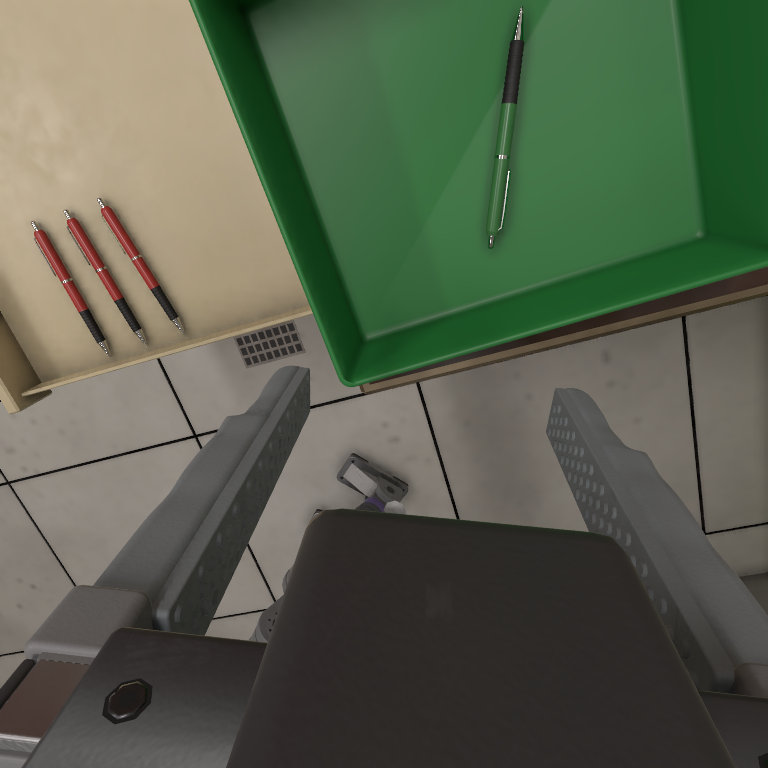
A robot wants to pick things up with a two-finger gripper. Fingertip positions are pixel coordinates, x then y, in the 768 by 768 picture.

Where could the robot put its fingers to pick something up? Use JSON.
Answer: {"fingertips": [[479, 137], [528, 139]]}

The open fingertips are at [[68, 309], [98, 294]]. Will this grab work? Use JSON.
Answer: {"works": true}

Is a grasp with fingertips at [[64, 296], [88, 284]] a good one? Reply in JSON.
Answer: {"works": true}

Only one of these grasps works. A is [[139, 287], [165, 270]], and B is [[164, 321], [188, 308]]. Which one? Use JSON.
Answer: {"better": "A", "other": "off_balance"}

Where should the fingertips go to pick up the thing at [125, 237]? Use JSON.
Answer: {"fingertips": [[133, 275], [158, 260]]}

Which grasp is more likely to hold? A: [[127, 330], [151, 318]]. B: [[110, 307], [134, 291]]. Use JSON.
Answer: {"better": "B", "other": "off_balance"}

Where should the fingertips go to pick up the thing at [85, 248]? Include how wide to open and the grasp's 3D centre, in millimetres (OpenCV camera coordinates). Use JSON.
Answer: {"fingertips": [[97, 285], [122, 272]], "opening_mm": 31, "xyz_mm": [-267, -102, 487]}

